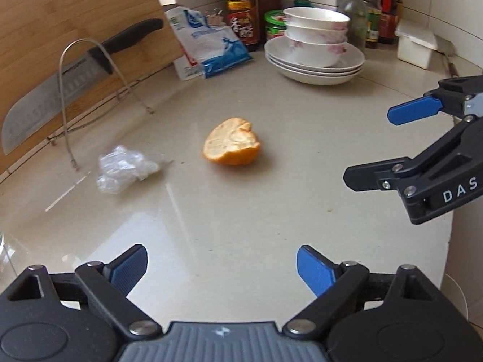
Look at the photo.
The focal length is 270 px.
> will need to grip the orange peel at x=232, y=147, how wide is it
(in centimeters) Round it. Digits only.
6
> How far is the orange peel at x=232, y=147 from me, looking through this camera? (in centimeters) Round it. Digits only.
28
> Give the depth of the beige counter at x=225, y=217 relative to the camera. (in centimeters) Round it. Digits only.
26
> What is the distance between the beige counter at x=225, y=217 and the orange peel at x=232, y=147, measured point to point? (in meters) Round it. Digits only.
0.08
